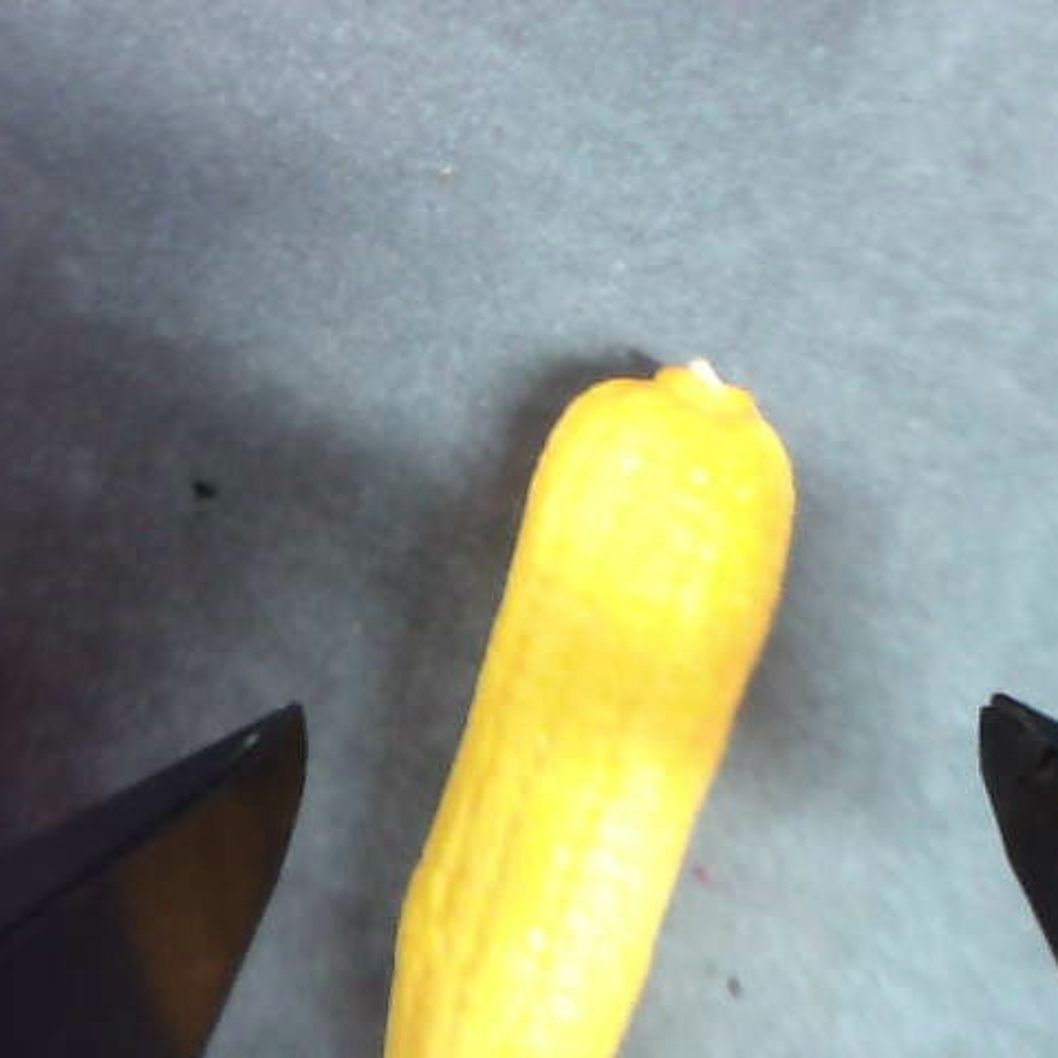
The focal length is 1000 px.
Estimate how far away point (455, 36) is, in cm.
18.7
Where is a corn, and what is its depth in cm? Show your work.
Position in the image: (598, 730)
Endpoints: (476, 688), (719, 762)
Size in the image = √((719 − 476)² + (762 − 688)²) = 254 px
True size ≈ 3.8 cm
Depth = focal length × true size ÷ size in the image = 1000 × 3.8 ÷ 254 = 15.0 cm
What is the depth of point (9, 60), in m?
0.185
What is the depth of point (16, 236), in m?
0.184
